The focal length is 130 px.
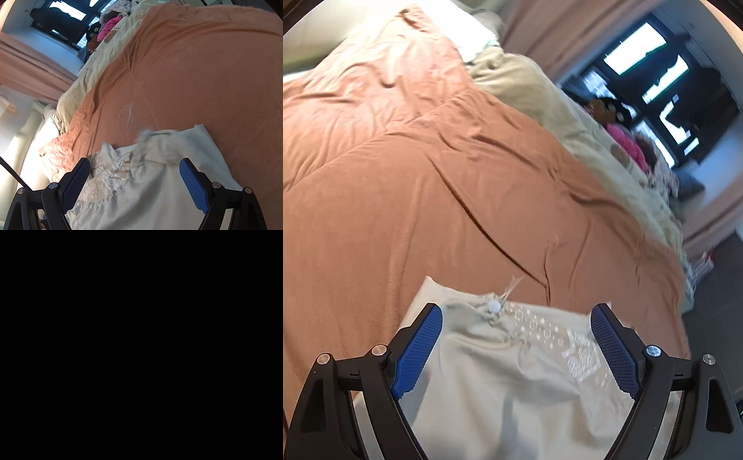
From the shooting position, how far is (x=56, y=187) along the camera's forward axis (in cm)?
6.2

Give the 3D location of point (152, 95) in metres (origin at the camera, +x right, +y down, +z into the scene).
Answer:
(0.026, -0.049, 0.318)

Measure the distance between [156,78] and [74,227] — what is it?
589mm

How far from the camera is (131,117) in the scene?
1.127ft

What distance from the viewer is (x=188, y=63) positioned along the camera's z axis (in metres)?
0.27

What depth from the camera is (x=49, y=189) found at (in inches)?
2.33

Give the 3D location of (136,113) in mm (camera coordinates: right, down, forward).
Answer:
(-12, -4, 331)

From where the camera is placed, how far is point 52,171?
784 mm

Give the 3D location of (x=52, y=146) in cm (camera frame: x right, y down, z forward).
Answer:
(-73.3, 24.3, 86.0)

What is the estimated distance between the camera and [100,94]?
664mm

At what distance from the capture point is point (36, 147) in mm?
954

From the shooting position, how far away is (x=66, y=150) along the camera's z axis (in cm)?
76.0

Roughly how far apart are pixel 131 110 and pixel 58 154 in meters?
0.81

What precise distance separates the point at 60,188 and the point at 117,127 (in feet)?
1.02

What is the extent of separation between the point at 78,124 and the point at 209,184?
0.82 m

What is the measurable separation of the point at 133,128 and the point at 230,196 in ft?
0.88

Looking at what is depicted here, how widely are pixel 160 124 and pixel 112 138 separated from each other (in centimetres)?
18.2

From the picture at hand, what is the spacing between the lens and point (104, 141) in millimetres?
367
